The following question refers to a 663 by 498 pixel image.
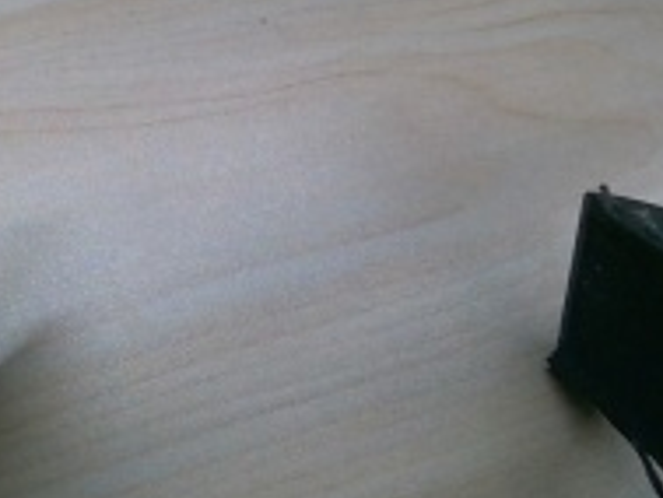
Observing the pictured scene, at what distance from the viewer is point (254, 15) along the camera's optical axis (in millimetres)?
131

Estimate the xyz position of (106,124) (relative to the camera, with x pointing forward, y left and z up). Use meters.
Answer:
(0.119, 0.036, 0.020)

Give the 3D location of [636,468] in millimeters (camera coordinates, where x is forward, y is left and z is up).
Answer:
(105, -38, -27)

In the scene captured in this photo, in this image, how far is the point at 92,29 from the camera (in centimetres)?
12.7

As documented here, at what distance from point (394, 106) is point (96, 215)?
5.1cm

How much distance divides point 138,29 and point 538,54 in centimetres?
6.8

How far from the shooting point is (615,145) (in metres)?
0.126

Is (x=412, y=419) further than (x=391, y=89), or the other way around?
(x=391, y=89)

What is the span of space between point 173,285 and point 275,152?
2.7cm

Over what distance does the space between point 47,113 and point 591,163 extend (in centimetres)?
8.7

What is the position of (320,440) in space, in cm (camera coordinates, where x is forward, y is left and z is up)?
(10.2, 0.2, -2.5)

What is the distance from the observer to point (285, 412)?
10.3 cm

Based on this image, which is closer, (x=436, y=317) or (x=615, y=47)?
(x=436, y=317)

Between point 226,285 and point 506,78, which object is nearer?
point 226,285

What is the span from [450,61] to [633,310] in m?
0.061

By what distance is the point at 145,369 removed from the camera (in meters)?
0.103

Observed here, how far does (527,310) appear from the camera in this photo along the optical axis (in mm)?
113

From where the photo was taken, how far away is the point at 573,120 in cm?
12.7

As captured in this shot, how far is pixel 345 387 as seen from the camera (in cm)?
10.5

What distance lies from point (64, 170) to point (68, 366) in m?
0.032

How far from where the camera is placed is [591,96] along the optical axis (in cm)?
13.0
